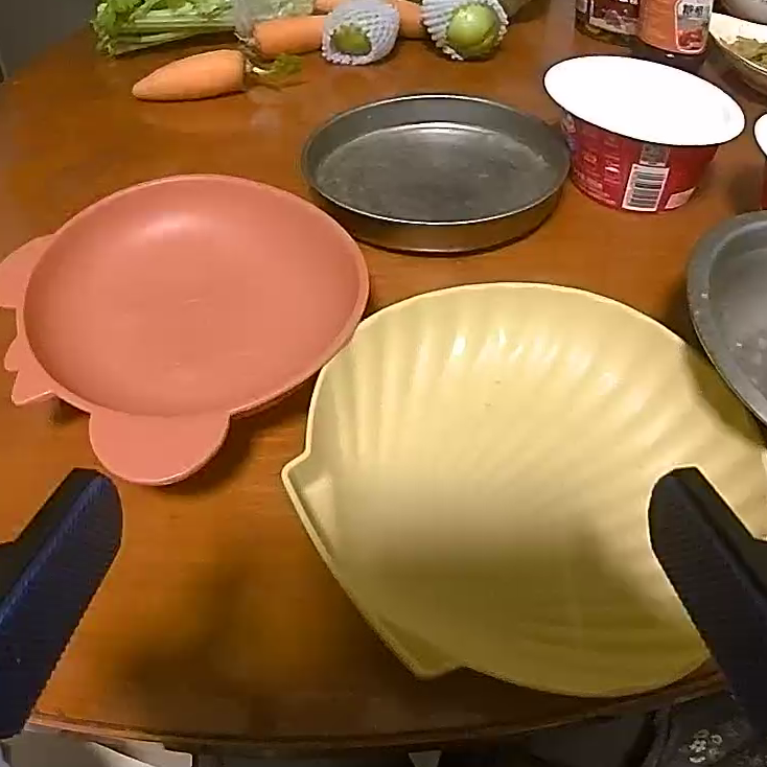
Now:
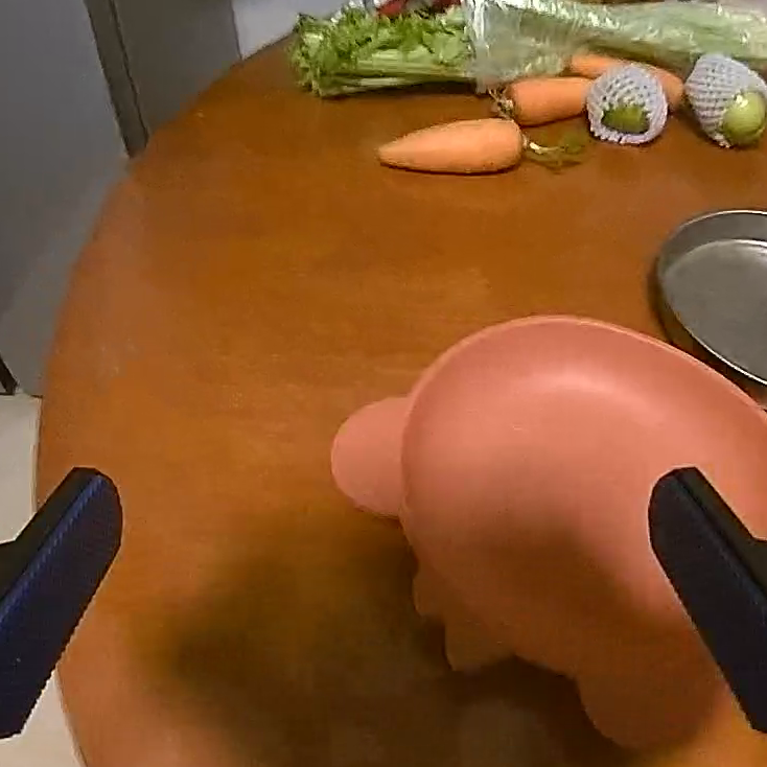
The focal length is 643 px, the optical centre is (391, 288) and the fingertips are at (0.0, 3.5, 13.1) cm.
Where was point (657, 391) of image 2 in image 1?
[246, 222]
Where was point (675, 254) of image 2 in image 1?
[344, 137]
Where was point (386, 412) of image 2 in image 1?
[18, 270]
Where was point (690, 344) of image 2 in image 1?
[313, 196]
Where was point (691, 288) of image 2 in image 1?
[352, 164]
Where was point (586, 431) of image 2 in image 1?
[188, 261]
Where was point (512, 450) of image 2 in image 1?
[119, 282]
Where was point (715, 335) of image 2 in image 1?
[358, 194]
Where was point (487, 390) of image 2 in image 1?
[100, 241]
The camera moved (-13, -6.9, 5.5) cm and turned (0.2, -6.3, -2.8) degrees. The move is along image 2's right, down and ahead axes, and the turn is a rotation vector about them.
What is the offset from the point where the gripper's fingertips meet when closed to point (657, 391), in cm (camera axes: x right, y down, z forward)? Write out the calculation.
In image 1: (246, 222)
Lens distortion: noticeable, but triangulation still works here
With the camera's turn undone = (246, 222) rotated by (-0.2, 6.3, 2.8) degrees = (322, 220)
Shift in x = 322 - 657 = -335 px
Pixels from centre = 322 - 391 = -69 px
Depth = (focal length * move right - pixels from centre * move ahead) / shift = (643 * (-13) - (-69) * 5.5) / (-335) = (-8359 - (-379.5)) / (-335) = -7979.5 / (-335) = 23.8 cm
Right of the camera ~ 10.6 cm
Down from the camera ~ 4.1 cm
Offset = (right, down, depth) - fingertips = (10.6, 4.1, 23.8) - (0.0, 3.5, 13.1) = (10.6, 0.6, 10.7) cm
Between the fingers? no
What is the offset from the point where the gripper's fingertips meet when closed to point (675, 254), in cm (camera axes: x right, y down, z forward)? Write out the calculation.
In image 1: (344, 137)
Lens distortion: too large to triangulate
Estimated depth ~ 30.7 cm
Right of the camera ~ 14.6 cm
Down from the camera ~ -1.8 cm
Offset = (right, down, depth) - fingertips = (14.6, -1.8, 30.7) - (0.0, 3.5, 13.1) = (14.6, -5.3, 17.6) cm
Between the fingers? no
